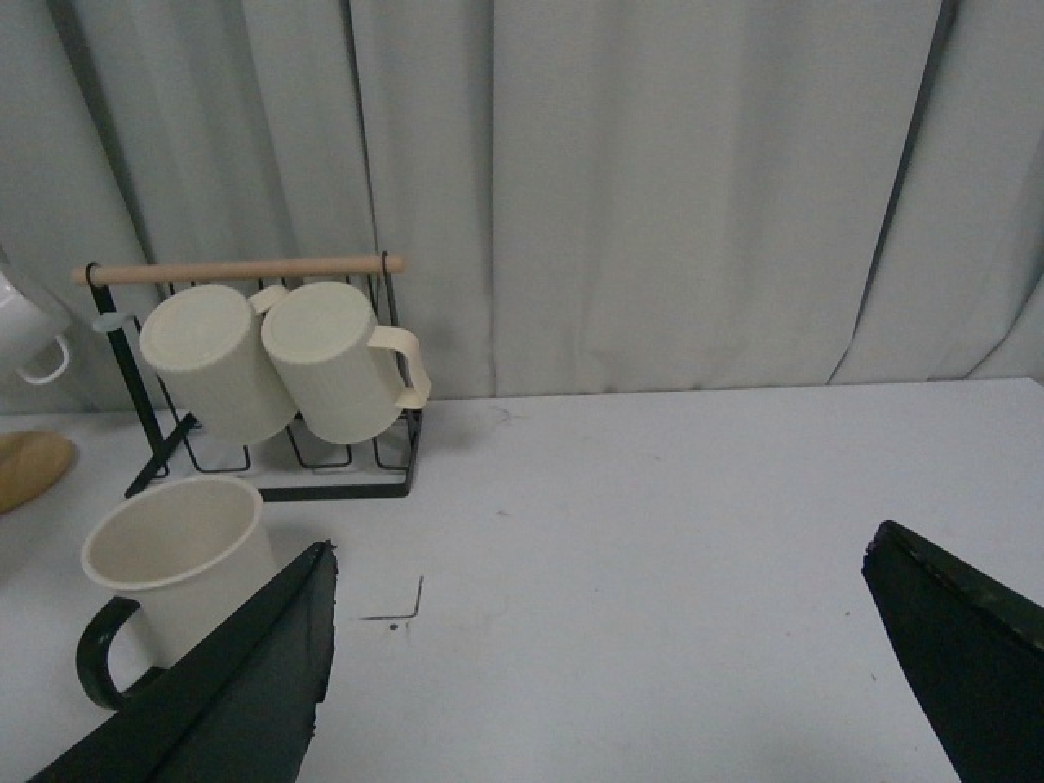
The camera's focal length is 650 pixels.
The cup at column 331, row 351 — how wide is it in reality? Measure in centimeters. I'd estimate 8.7 centimeters.
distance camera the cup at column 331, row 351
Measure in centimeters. Close to 41.7 centimeters.
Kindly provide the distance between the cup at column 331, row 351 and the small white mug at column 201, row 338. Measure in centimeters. ~8.8 centimeters
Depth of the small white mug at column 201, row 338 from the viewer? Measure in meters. Maybe 0.422 meters.
